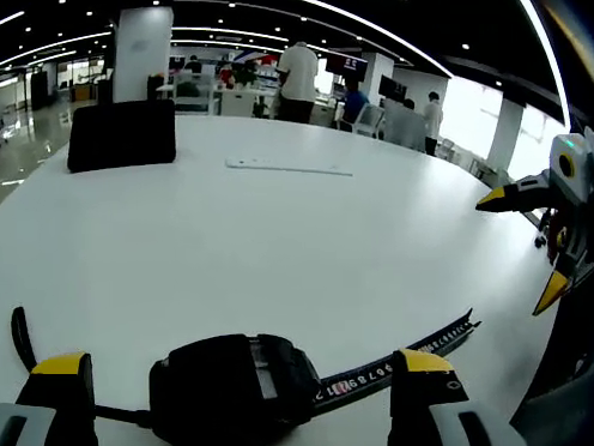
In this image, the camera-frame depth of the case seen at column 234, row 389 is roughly 0.081m.
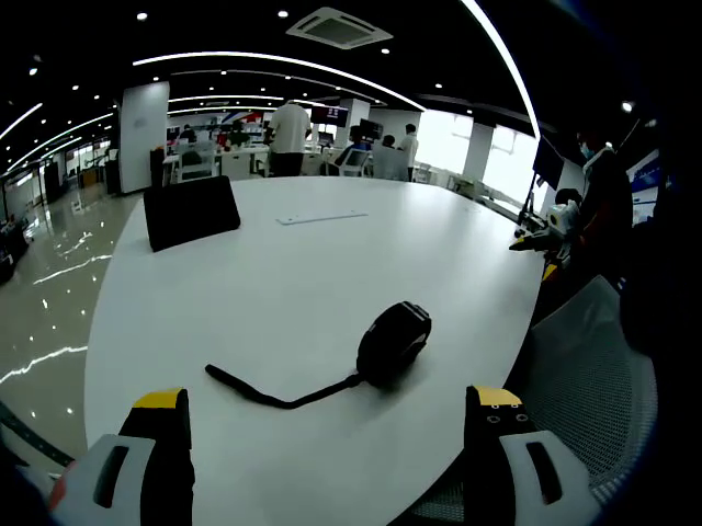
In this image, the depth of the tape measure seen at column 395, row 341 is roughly 0.217m.
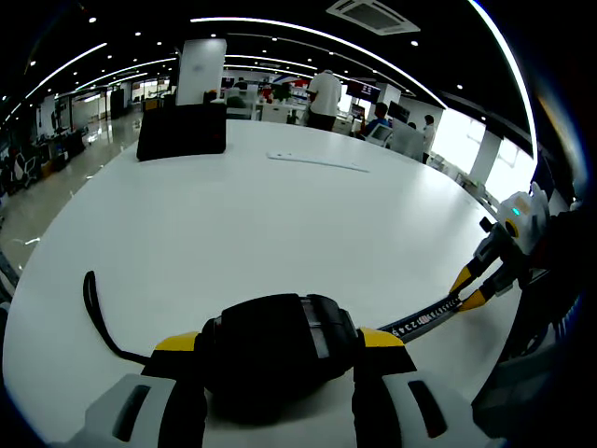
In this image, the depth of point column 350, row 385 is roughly 0.120m.
